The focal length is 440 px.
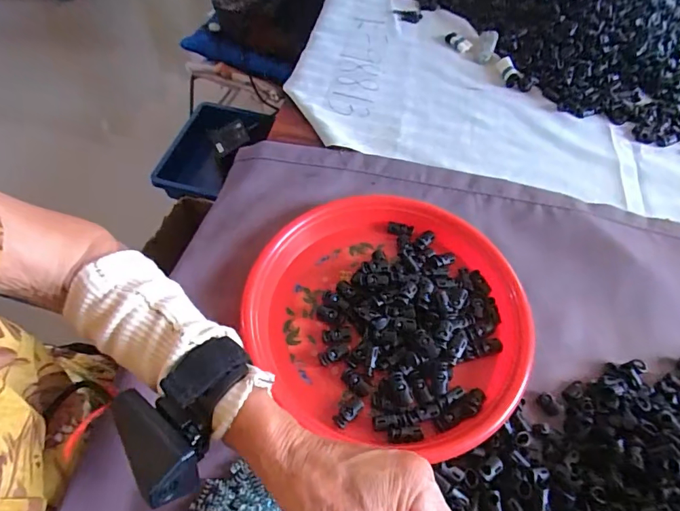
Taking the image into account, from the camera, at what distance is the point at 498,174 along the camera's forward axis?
1.752 ft

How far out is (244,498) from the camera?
12.89 inches

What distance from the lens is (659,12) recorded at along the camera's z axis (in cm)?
65.9

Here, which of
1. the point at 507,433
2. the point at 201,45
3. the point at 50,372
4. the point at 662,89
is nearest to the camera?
the point at 50,372

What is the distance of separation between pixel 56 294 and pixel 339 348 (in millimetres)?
223

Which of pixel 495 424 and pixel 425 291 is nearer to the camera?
pixel 495 424

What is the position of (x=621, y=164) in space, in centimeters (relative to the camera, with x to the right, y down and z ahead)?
(35.0, -11.3, 54.5)

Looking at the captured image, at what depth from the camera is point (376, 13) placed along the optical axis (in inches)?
28.19

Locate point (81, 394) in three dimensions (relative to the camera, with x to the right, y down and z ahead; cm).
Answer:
(-19.6, 10.5, 33.2)

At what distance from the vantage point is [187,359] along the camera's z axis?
10.53 inches

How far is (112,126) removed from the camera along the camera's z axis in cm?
195.3

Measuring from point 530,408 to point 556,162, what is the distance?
323 millimetres

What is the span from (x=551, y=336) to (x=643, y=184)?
25.3cm

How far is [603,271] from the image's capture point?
0.45 metres

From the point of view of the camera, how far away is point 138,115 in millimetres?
1955

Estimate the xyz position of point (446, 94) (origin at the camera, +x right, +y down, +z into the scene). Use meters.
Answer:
(0.150, -0.226, 0.616)

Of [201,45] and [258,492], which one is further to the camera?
[201,45]

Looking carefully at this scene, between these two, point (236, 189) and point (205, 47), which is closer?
point (236, 189)

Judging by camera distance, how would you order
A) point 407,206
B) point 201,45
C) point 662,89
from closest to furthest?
point 407,206 < point 662,89 < point 201,45

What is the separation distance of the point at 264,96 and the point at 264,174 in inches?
21.58

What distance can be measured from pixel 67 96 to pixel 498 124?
6.277 ft

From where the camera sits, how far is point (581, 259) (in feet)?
1.50

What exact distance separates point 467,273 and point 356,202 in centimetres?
13.6
